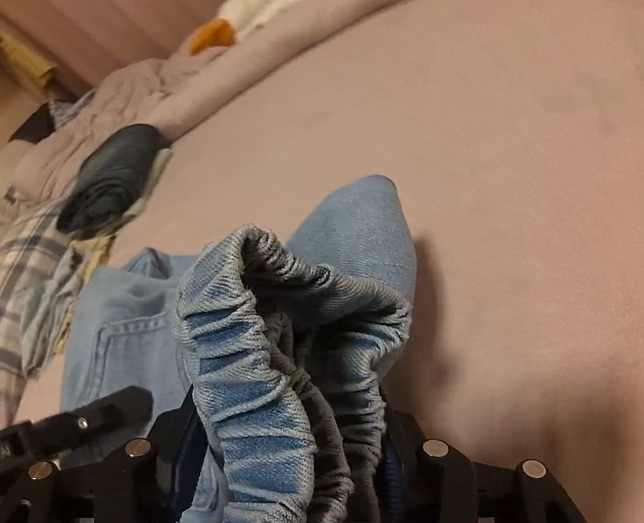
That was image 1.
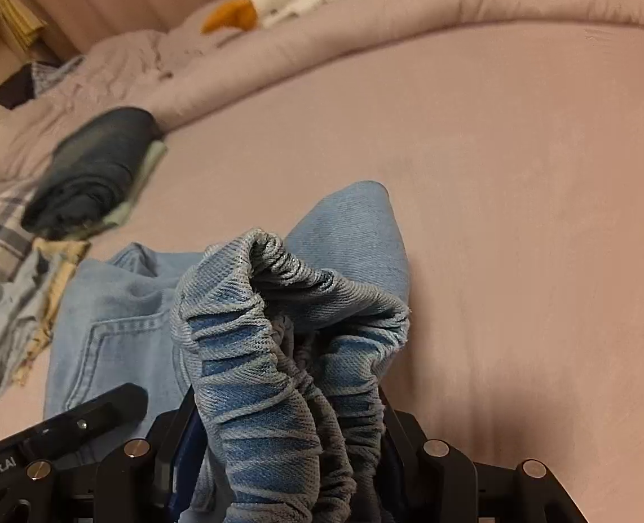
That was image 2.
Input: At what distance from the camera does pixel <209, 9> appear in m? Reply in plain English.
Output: About 0.868 m.
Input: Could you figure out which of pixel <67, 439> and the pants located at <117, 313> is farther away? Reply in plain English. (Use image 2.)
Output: I think the pants located at <117, 313>.
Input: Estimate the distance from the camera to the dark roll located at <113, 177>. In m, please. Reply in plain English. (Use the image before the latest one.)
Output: Depth: 0.521 m.
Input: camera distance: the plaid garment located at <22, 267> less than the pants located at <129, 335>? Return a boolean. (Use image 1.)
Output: False
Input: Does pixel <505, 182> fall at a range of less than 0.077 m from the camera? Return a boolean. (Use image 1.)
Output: False
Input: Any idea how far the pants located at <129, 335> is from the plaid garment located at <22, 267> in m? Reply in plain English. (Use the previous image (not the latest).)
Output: Around 0.686 m, point to point.
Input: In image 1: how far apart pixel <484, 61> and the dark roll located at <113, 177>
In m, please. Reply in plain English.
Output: That's roughly 0.578 m.
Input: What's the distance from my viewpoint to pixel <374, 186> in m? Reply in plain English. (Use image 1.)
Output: Roughly 0.155 m from the viewpoint.
